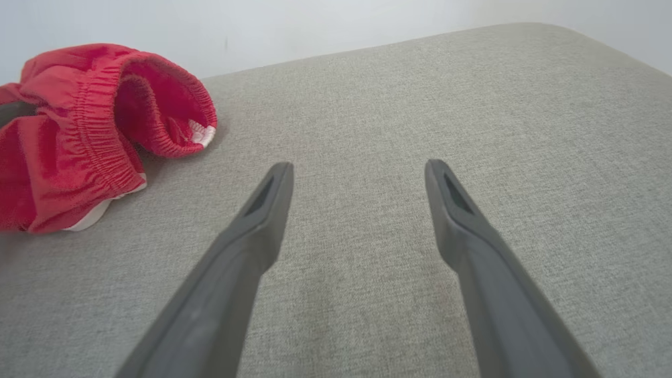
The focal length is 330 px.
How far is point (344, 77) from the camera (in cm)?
33.9
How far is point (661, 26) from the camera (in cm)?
62.5
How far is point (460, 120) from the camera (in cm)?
25.3
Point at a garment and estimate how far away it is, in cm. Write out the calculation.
Pixel: (68, 129)
Opposite edges: (17, 82), (103, 211)
Span in pixels = √((103 − 17)² + (211 − 82)²) = 155 px
True span ≈ 8.8 cm
Distance = focal length × true span / span in pixels = 330 × 8.8 / 155 = 18.7 cm
